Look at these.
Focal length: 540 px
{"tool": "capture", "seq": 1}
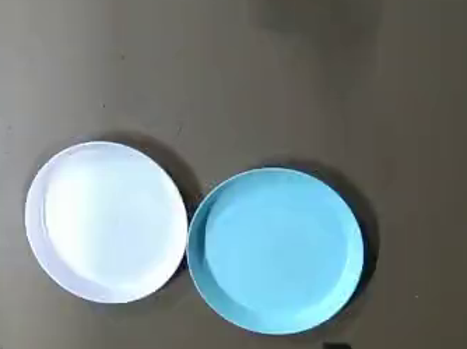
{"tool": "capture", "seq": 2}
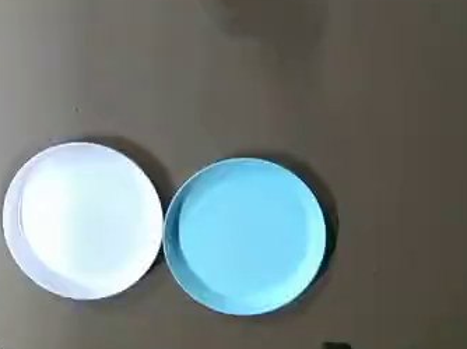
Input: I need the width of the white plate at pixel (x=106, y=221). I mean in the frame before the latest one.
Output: 7.3 inches
